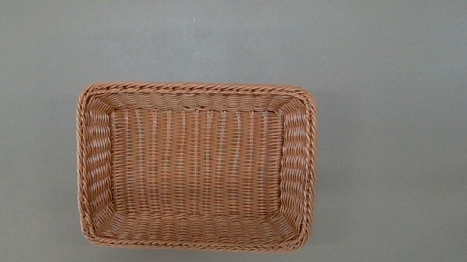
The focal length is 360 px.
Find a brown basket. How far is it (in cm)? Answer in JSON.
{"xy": [190, 166], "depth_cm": 57.5}
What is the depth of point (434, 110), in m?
0.555
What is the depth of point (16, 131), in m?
0.578
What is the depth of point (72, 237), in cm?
59.5
